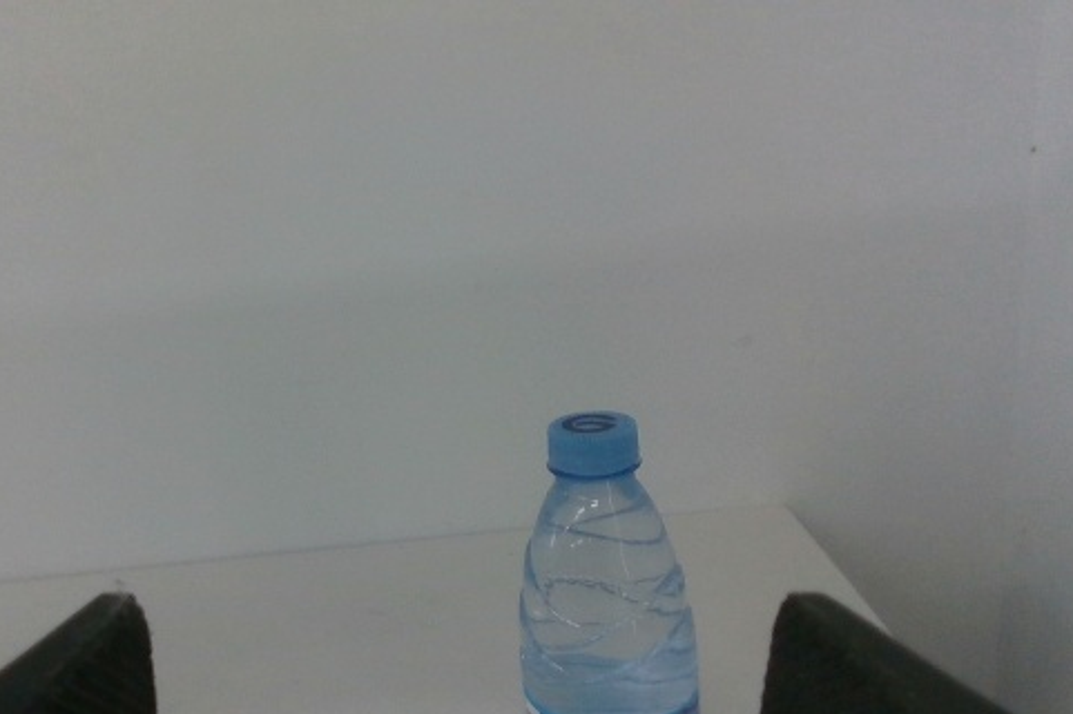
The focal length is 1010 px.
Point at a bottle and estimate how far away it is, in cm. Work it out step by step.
Location: (607, 616)
Edges: (521, 611), (688, 606)
Apparent size = sqrt((688 - 521)^2 + (611 - 606)^2) = 167 px
Real size: about 6.1 cm
Depth = focal length * real size / apparent size = 1010 * 6.1 / 167 = 36.9 cm
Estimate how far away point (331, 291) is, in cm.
61.8
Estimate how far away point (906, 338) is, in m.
0.622
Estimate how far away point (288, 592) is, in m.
0.622
